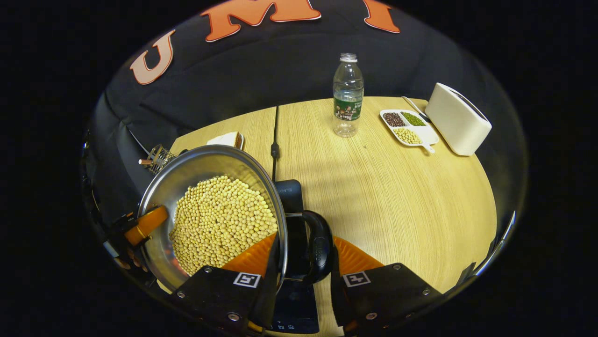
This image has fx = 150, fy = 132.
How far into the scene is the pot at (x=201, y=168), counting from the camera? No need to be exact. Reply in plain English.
Roughly 0.21 m.

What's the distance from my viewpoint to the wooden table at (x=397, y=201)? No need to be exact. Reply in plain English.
It's about 0.23 m away.

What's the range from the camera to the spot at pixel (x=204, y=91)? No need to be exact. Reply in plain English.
I'd say 0.39 m.

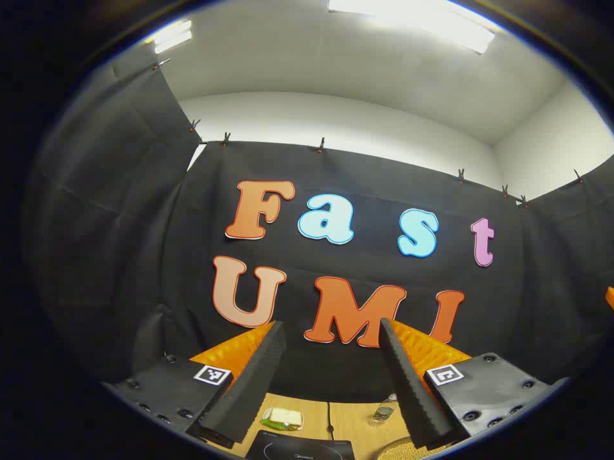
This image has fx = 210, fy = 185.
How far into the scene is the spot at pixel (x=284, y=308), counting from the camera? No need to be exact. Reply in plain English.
Roughly 0.65 m.

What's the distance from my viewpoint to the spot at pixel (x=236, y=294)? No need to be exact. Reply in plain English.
It's about 0.67 m away.

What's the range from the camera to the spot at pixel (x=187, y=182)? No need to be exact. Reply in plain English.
I'd say 0.75 m.

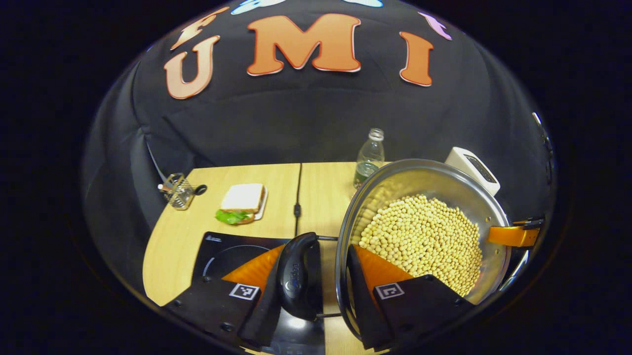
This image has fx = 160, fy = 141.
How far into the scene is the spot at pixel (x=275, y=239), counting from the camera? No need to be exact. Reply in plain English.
Roughly 0.28 m.

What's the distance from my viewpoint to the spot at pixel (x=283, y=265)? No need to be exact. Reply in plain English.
It's about 0.10 m away.

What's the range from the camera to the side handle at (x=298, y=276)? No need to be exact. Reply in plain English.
I'd say 0.09 m.

